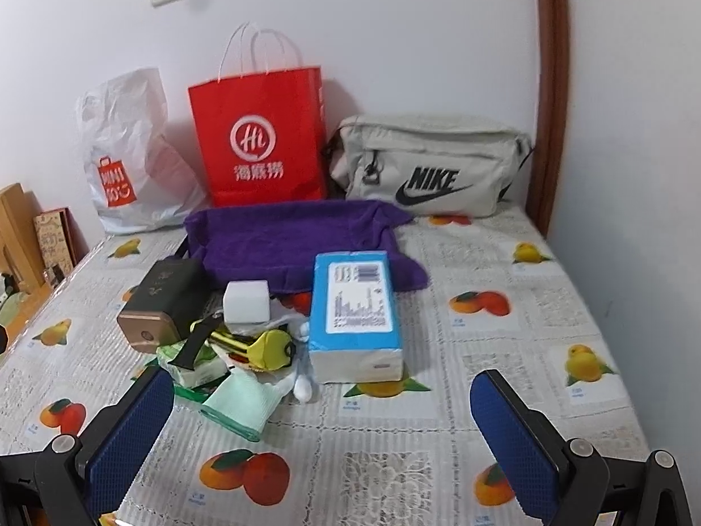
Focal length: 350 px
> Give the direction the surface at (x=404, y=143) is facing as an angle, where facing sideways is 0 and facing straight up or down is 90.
32 degrees
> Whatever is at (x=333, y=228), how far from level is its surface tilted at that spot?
8 degrees
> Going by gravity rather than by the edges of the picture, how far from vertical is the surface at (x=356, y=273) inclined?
89 degrees
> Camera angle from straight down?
55 degrees
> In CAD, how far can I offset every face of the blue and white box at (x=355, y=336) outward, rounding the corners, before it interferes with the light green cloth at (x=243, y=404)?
0.8 in
